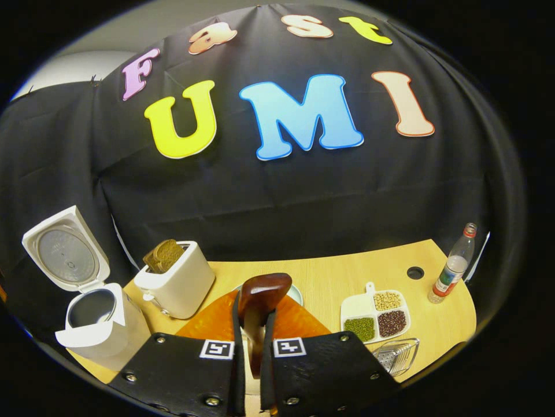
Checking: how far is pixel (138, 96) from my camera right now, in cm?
~48.1 centimeters.

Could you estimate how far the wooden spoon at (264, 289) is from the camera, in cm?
~8.5 centimeters.

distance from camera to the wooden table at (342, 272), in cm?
~48.7 centimeters.

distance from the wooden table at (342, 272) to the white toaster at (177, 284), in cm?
~44.3 centimeters.

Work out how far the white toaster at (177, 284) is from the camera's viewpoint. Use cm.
~37.0 centimeters.

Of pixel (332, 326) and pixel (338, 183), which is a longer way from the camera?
Pixel (338, 183).

